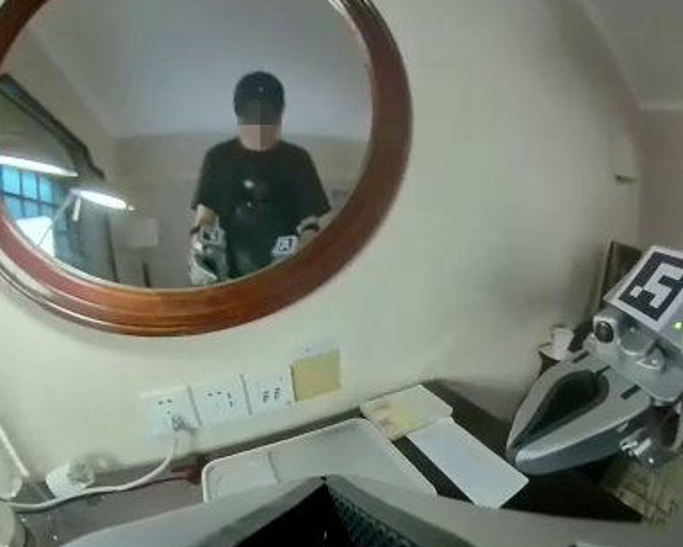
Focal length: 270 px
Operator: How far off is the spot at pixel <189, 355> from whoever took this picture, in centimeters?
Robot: 39.4 cm
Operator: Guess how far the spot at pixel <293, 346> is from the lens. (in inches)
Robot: 18.9 in
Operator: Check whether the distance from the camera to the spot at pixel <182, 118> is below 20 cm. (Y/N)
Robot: N
